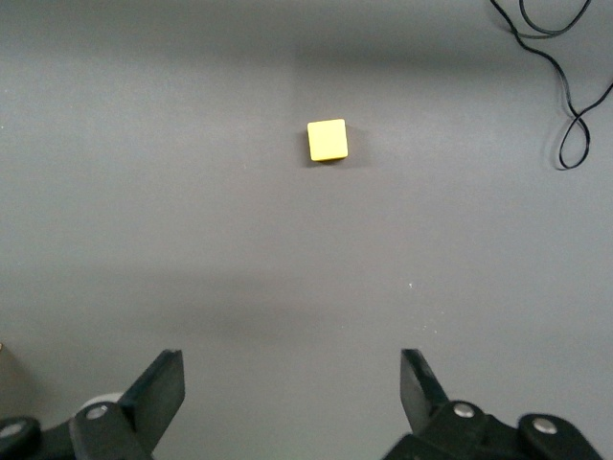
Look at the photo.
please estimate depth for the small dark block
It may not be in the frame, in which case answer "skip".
skip

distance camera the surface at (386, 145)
541 mm.

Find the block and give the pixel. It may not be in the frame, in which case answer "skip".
(328, 140)

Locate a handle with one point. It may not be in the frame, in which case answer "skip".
skip

